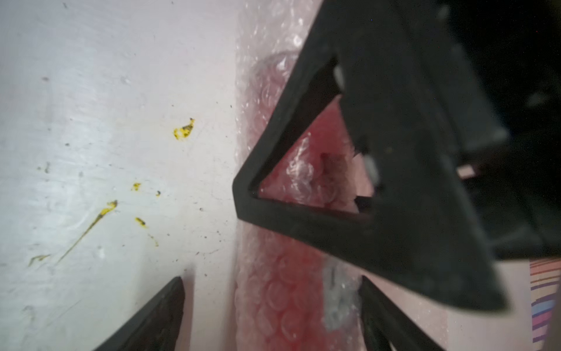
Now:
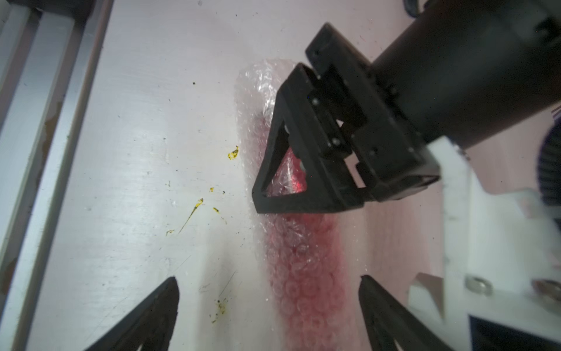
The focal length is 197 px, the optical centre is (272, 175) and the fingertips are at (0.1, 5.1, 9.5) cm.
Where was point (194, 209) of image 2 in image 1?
[97, 219]
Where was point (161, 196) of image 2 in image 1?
[27, 192]
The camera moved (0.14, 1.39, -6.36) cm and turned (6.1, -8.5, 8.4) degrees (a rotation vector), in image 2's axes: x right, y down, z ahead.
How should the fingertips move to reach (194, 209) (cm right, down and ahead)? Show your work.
Match in image 1: (97, 219)
Lens distortion: small
With the camera's turn undone = (97, 219) rotated by (-6.1, 8.5, -8.4) degrees = (147, 257)
Disparity in y = 257 − 209 = 48 px
Pixels from centre = 257 − 175 = 82 px
Depth = (focal length × move down − pixels from centre × move ahead) / disparity = (197 × 1.39 − 82 × (-6.36)) / 48 = (273.83 − (-521.52)) / 48 = 795.35 / 48 = 16.6 cm
Right of the camera ≈ -6.6 cm
Down from the camera ≈ 2.7 cm
Offset = (right, down, depth) − fingertips = (-6.6, 2.7, 16.6) − (0.1, 5.1, 9.5) = (-6.7, -2.4, 7.1) cm
Between the fingers? no
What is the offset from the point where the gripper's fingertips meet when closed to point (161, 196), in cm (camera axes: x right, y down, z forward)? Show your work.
Match in image 1: (27, 192)
Lens distortion: small
With the camera's turn undone = (27, 192) rotated by (-6.1, 8.5, -8.4) degrees = (92, 239)
Disparity in x = 92 − 161 = -69 px
Pixels from centre = 92 − 272 = -180 px
Depth = (focal length × move right − pixels from centre × move ahead) / disparity = (197 × 0.14 − (-180) × (-6.36)) / (-69) = (27.58 − 1144.8) / (-69) = -1117.22 / (-69) = 16.2 cm
Right of the camera = (x − centre x) × depth / focal length = (161 − 272) × 16.2 / 197 = -9.1 cm
Down from the camera = (y − centre y) × depth / focal length = (196 − 175) × 16.2 / 197 = 1.7 cm
Offset = (right, down, depth) − fingertips = (-9.1, 1.7, 16.2) − (0.1, 5.1, 9.5) = (-9.2, -3.4, 6.7) cm
Between the fingers? no
